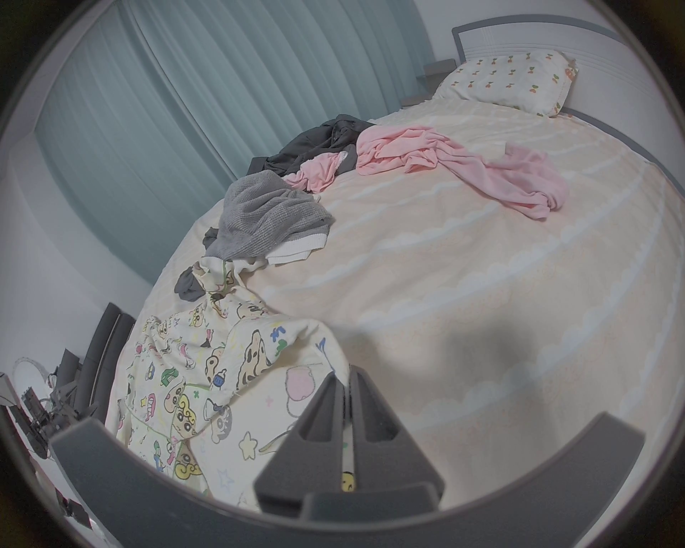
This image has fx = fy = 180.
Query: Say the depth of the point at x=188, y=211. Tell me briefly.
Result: It's about 1.187 m away.
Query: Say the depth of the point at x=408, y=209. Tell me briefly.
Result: It's about 0.218 m away.
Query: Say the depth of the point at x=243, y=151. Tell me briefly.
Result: It's about 1.014 m away.
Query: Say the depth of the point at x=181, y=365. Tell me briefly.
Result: It's about 0.171 m away.
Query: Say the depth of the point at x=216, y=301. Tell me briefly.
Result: It's about 0.214 m away.
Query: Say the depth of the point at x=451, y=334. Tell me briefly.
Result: It's about 0.116 m away.
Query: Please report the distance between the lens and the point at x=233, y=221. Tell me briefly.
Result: The point at x=233, y=221 sits about 0.246 m away.
